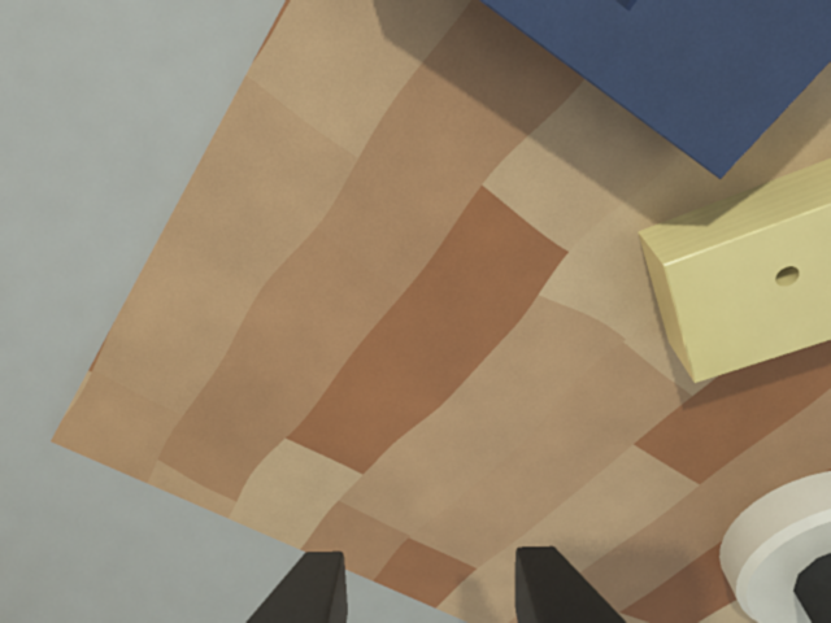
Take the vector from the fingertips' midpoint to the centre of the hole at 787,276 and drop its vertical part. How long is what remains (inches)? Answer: 4.3
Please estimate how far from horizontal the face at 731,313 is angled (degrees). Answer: 0
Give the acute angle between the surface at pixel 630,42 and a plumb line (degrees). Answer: 90
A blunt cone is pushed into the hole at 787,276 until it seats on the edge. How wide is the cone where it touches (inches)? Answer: 0.3
